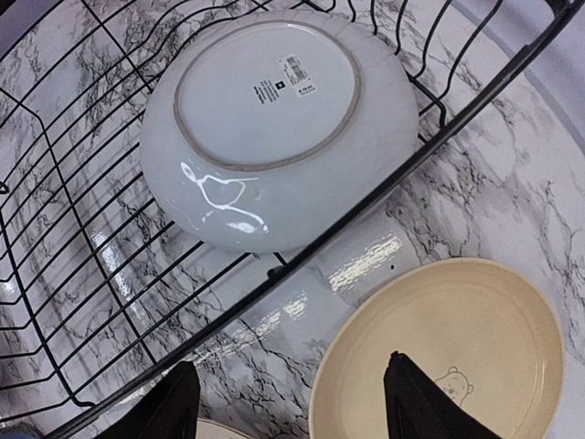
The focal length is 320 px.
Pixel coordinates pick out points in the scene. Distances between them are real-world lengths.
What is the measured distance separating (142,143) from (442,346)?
10.50 inches

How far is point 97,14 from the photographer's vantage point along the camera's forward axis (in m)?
0.327

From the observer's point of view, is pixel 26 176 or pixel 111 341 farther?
pixel 26 176

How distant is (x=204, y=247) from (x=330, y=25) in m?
0.195

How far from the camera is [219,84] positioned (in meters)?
0.203

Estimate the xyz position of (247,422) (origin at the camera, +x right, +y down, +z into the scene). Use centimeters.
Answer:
(-2.9, 15.3, 20.0)

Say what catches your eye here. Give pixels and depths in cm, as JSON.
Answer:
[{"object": "pale yellow plate", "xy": [439, 357], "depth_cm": 19.2}, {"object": "sticker", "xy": [292, 66], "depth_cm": 20.0}]

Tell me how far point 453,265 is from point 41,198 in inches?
15.00

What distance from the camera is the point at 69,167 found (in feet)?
0.876

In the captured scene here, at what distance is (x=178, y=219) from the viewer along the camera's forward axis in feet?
0.655

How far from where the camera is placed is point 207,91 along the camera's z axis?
0.203 meters

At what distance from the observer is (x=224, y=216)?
0.189 metres

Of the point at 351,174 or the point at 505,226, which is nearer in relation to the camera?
the point at 351,174

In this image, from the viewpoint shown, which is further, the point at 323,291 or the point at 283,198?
the point at 323,291

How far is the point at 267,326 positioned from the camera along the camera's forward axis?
21.5 centimetres

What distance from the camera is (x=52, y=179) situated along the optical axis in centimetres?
26.7

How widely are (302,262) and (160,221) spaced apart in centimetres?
12.0

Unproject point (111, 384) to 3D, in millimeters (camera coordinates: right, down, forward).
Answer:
(-149, 143, 215)
